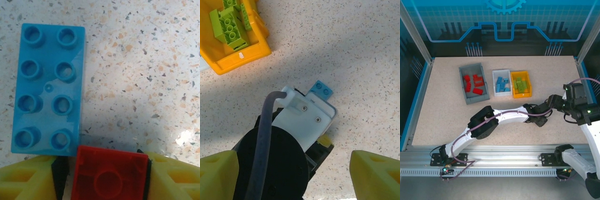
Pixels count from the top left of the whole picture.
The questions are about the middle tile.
Question: how far the blue brick at (321, 89) from gripper fingers
(in inches) Reply in plain English.
Answer: The gap is 9.6 inches.

